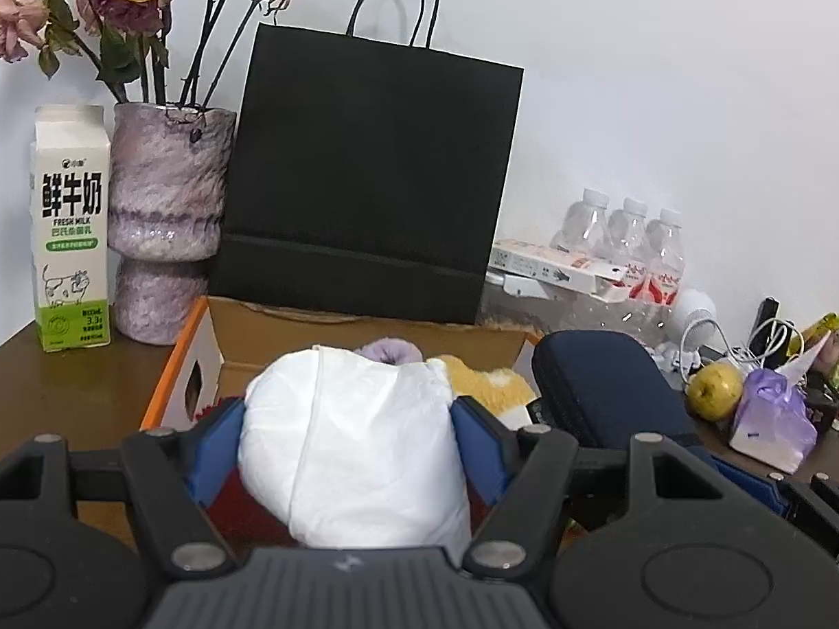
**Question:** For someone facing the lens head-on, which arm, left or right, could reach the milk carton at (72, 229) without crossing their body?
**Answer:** Right

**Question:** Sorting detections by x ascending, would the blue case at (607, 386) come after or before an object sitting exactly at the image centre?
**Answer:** After

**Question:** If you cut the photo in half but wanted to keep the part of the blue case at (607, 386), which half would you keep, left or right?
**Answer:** Right

